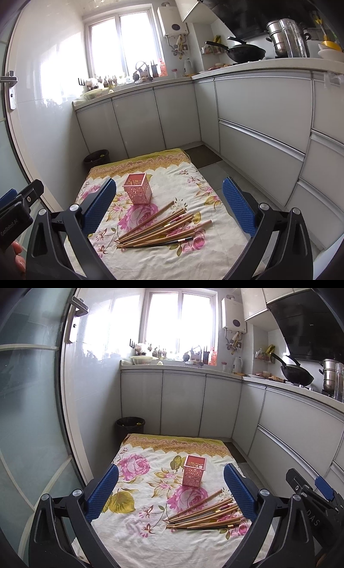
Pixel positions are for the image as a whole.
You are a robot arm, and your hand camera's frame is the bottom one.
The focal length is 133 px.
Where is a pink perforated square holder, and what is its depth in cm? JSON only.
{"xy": [194, 470], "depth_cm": 44.7}
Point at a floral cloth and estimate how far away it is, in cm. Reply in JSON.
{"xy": [137, 503], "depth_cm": 38.4}
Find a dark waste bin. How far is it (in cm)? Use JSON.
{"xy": [130, 427], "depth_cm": 100.2}
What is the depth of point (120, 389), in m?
1.17
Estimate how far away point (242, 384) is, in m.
1.17
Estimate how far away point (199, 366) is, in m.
1.48
